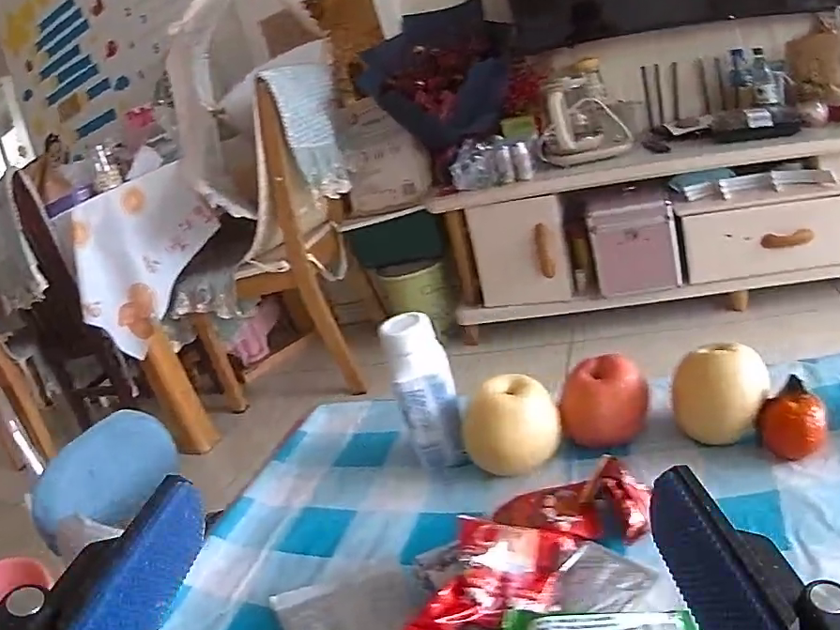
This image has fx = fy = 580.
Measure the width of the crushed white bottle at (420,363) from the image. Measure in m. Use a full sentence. The width across the crushed white bottle at (420,363) works out to 0.047 m.
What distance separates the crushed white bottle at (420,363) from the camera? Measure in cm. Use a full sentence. The z-distance from the camera to the crushed white bottle at (420,363) is 44.7 cm.
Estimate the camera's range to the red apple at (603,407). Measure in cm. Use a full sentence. In this image, the depth of the red apple at (603,407) is roughly 42.2 cm.
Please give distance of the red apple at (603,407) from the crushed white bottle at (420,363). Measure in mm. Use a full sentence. As the crow flies, the red apple at (603,407) to the crushed white bottle at (420,363) is 145 mm.
